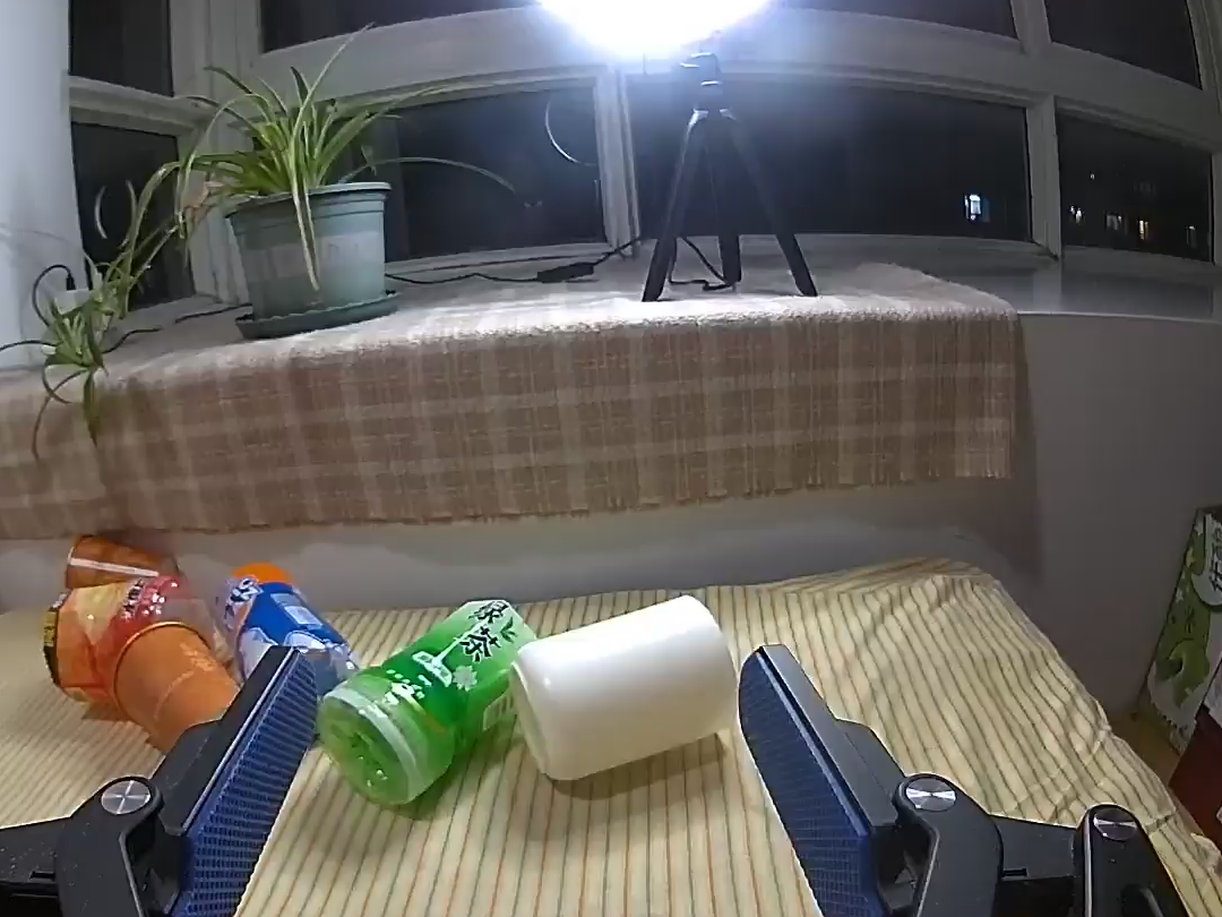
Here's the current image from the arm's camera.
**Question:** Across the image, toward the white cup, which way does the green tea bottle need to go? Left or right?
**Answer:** right

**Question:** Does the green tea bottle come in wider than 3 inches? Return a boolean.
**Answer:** False

